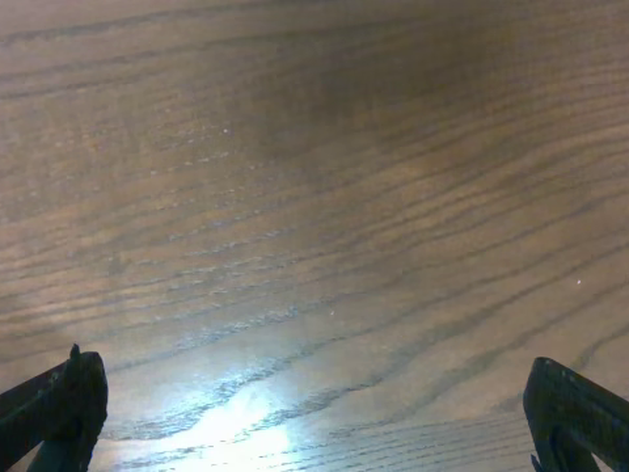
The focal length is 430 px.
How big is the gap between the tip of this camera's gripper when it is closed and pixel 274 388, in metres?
0.122

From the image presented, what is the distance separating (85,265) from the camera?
0.700 feet

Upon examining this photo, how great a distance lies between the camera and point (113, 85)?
8.25 inches

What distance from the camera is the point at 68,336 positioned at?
0.215 m

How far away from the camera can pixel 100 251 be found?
0.213 m

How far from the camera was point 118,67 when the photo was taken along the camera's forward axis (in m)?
0.209

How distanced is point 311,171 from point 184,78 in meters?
0.078

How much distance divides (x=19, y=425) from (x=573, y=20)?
0.247 m

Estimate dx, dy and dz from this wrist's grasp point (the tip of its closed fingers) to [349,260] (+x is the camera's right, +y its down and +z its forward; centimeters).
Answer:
(1.7, -2.3, 11.0)

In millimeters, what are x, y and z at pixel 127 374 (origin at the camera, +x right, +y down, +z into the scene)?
(-94, 70, 213)

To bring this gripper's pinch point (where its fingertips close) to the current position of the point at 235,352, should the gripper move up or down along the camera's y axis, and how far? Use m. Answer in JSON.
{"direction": "down", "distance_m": 0.023}

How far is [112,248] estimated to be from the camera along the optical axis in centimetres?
21.2

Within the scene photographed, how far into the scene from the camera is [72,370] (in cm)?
8.3

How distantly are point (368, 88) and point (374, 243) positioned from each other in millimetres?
74

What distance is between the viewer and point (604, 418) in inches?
2.79

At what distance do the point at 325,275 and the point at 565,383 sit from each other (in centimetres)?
13.1

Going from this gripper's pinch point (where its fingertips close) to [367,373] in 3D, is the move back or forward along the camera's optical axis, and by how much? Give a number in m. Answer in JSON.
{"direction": "forward", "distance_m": 0.111}

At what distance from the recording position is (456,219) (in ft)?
0.659

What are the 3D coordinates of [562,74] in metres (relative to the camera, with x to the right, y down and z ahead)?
(0.116, -0.075, 0.196)

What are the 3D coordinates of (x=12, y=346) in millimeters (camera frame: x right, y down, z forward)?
(-155, 57, 217)

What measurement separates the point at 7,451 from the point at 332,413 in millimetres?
161

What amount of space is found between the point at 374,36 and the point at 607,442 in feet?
0.607
